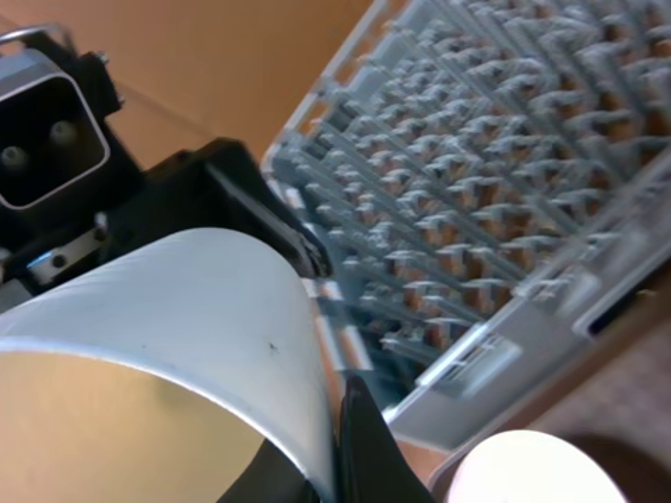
Q: Not the pixel distance, the real one: how far is the point at (469, 122) from the point at (523, 136), in inches?
A: Estimated: 3.1 inches.
Q: am i right that the point at (457, 417) is further from camera than the point at (523, 136)
(Y/N)
A: N.
Q: Note to self: check how much farther the point at (540, 236) is from the camera than the point at (127, 299). Report lengths in inches.
A: by 12.6 inches
Q: What distance separates the point at (469, 122) from the camera, in inches?
A: Somewhere near 20.1 inches.
Q: Tell me the distance from the viewpoint to the point at (552, 417). Report lengths in inches.
A: Estimated at 13.6 inches.
Q: What's the 3D distance the point at (552, 417) to the point at (127, 299), in inches?
A: 14.0 inches or so.
